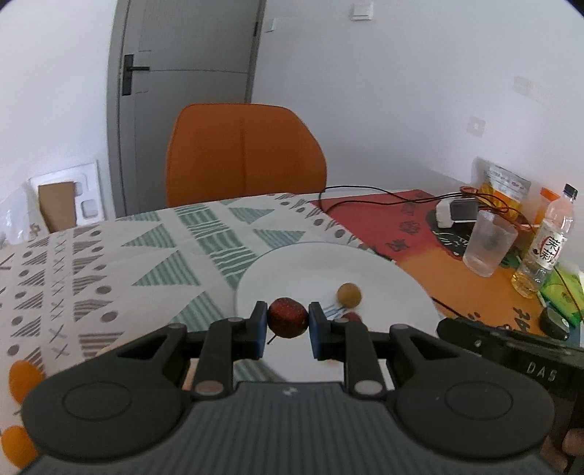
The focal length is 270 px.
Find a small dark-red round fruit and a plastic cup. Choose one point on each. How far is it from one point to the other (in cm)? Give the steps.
Small dark-red round fruit: at (287, 315), depth ≈ 12.8 cm
Plastic cup: at (493, 235), depth ≈ 37.0 cm
Offset in the image plane ≈ 35.5 cm
Depth offset = 37.0 - 12.8 = 24.2 cm
Distance = sqrt(offset in the image plane^2 + depth offset^2) = sqrt(35.5^2 + 24.2^2) = 43.0 cm
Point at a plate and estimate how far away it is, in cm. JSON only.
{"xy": [307, 273], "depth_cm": 31.1}
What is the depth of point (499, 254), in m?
0.377
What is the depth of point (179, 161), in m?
0.579
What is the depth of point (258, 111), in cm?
73.9
